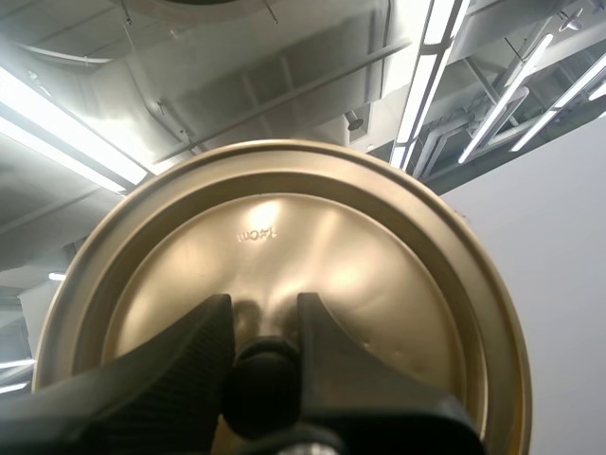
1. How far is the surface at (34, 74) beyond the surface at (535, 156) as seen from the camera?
Roughly 1.06 m.
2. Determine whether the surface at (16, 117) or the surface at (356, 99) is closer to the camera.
The surface at (16, 117).
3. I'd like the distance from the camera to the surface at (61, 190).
Roughly 2.04 m.
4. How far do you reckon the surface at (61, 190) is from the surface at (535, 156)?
Roughly 2.31 m.
